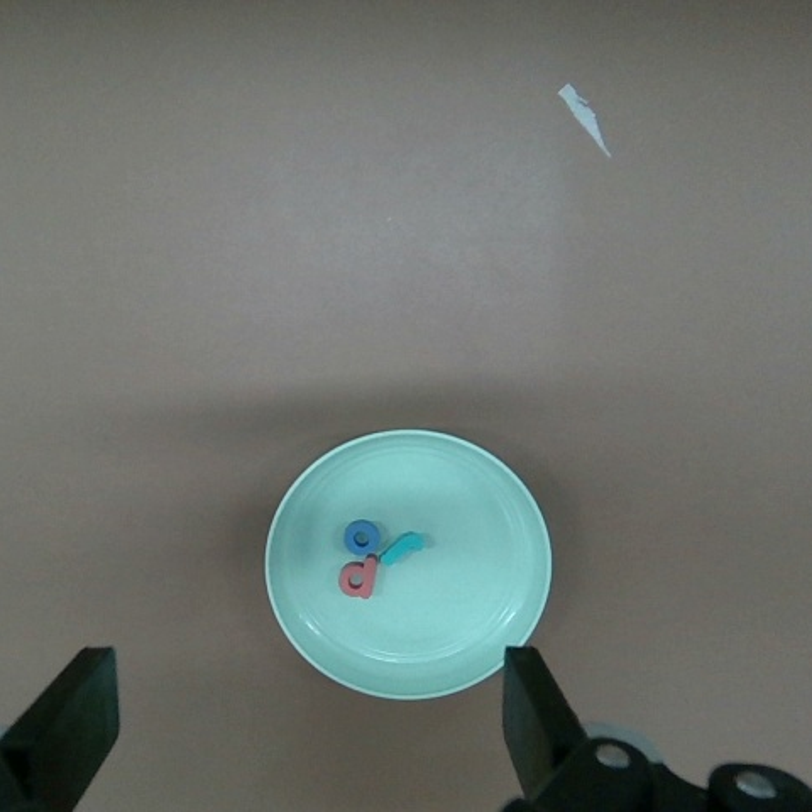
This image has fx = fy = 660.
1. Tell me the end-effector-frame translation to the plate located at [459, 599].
8.6 cm to the right, 10.0 cm down, 30.4 cm forward.
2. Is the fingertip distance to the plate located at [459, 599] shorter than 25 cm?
No.
